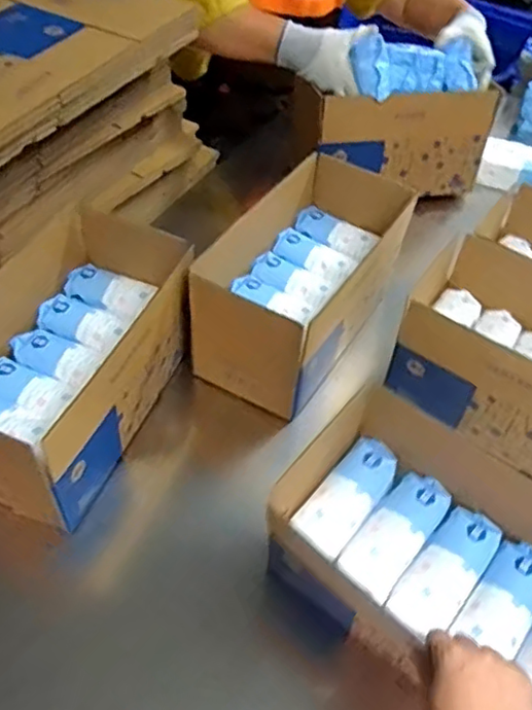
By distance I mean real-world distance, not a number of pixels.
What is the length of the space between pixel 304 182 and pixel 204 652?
665mm

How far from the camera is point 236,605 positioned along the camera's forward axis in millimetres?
808

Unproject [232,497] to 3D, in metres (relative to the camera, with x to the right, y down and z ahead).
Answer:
(-0.044, 0.190, 0.851)

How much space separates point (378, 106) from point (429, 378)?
0.517 m

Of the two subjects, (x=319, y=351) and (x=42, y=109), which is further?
(x=319, y=351)

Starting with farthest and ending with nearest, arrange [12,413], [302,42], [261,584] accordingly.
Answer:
[302,42]
[261,584]
[12,413]

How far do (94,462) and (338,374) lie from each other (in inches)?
15.52

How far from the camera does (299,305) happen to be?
0.899m

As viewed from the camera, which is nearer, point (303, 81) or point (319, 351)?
point (319, 351)

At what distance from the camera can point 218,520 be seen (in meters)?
0.846

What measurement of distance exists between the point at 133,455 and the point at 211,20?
691 millimetres

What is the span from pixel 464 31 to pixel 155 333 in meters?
0.775

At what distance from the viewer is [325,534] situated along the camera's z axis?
670 millimetres

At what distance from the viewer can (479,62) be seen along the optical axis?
1.105 m

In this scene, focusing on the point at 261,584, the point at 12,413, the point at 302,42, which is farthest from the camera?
the point at 302,42

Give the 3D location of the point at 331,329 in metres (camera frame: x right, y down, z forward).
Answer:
(0.088, -0.033, 0.846)

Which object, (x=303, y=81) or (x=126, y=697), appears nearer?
(x=126, y=697)

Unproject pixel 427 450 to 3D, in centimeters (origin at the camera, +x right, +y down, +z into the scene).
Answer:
(21.0, 12.4, 81.8)

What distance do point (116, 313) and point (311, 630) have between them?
0.471 m

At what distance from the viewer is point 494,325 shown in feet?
2.892

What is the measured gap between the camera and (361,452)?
0.724 m

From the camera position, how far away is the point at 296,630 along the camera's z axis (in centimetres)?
77.9

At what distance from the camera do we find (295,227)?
99.8cm
